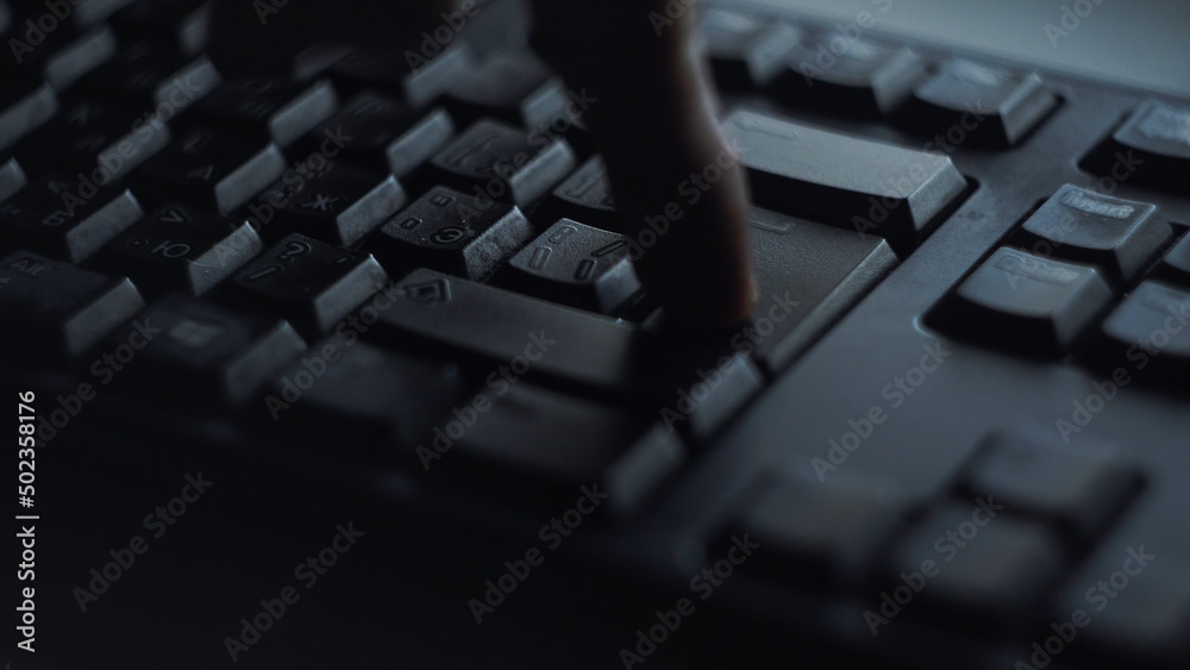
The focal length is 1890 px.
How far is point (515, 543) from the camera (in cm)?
21.6
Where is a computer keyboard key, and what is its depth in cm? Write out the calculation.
Pixel: (568, 351)
Edges: (386, 298), (750, 398)
Size in pixels = √((750 − 386)² + (398 − 298)²) = 377 px
True size ≈ 4.7 cm
Depth = focal length × true size / size in pixels = 1890 × 4.7 / 377 = 23.6 cm
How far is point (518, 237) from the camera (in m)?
0.26
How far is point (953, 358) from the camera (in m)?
0.23
